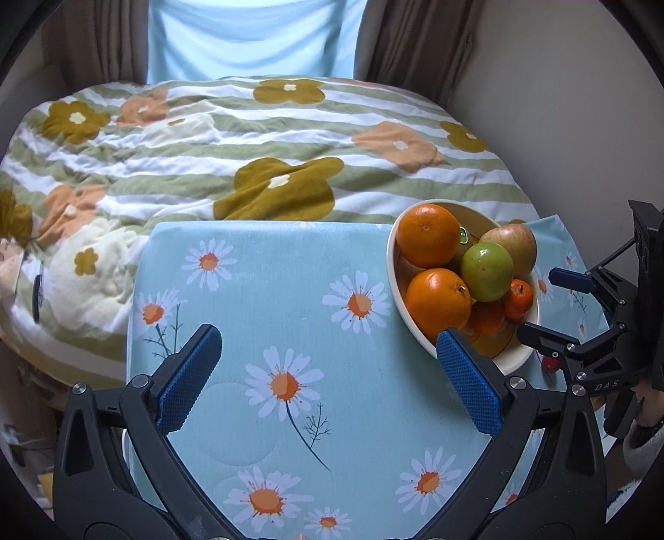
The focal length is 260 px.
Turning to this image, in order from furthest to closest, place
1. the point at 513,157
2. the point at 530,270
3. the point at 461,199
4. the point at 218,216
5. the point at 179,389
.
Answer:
the point at 513,157 > the point at 461,199 > the point at 218,216 > the point at 530,270 > the point at 179,389

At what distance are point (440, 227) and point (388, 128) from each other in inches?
26.93

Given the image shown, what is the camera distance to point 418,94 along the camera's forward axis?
1064mm

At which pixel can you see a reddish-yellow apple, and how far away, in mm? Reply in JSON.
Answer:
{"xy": [513, 245], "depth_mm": 203}

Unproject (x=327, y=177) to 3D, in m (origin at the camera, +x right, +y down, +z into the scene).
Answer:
(-0.007, -0.165, 0.538)

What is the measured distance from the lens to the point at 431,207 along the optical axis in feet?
0.68

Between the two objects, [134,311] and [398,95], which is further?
[398,95]

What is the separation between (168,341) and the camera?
0.568 ft

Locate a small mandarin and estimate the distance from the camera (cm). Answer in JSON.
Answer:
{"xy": [518, 299], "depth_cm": 18.8}

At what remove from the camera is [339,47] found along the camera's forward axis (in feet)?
3.43

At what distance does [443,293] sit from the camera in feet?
0.58

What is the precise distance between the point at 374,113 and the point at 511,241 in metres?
0.77

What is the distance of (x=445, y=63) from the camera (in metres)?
0.99

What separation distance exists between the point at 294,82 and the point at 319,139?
1.287 ft

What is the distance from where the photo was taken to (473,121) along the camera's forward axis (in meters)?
1.02

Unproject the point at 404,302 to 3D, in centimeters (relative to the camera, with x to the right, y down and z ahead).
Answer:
(6.0, 3.9, 20.1)

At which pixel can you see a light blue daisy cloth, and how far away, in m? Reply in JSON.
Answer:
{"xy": [290, 283], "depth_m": 0.223}

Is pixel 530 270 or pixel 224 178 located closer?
pixel 530 270

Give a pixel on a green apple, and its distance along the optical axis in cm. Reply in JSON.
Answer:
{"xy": [487, 265], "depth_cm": 18.0}

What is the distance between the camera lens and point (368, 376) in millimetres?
189

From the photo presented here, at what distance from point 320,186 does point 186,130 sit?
1.538 ft

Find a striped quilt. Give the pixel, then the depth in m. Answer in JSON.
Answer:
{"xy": [257, 137], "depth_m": 0.636}
